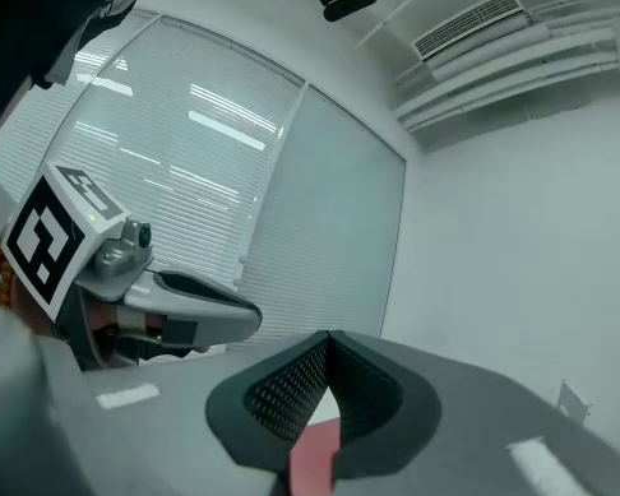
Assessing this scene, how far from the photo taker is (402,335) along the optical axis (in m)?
1.235

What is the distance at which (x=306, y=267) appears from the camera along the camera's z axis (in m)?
0.979

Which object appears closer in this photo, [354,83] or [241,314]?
[241,314]

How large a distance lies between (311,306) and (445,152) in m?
1.696

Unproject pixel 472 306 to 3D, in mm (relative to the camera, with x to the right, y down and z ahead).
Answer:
(1011, 387, 945)

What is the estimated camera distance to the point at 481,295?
91.9cm

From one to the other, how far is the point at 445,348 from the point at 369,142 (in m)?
1.491

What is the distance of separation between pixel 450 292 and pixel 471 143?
4.138 feet

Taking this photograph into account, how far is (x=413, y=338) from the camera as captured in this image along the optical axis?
3.849 feet

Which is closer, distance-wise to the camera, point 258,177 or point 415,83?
point 258,177

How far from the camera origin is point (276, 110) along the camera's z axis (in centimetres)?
85.8

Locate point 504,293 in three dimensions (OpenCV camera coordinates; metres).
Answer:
(1.152, 0.296, 0.809)

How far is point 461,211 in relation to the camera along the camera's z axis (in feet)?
3.776

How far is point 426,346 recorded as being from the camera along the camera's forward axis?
1.097 meters

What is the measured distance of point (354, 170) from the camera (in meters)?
1.111

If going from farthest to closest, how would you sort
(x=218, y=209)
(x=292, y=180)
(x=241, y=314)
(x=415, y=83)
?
(x=415, y=83) → (x=292, y=180) → (x=218, y=209) → (x=241, y=314)

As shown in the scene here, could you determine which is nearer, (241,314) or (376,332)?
(241,314)

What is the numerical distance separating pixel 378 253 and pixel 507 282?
0.859 meters

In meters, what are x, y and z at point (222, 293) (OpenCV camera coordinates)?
(-0.080, 0.042, 0.169)

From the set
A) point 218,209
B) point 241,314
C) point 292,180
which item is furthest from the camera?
point 292,180

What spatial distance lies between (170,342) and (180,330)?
1.3 cm

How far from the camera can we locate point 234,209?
80.8cm

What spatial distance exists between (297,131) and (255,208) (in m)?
0.471
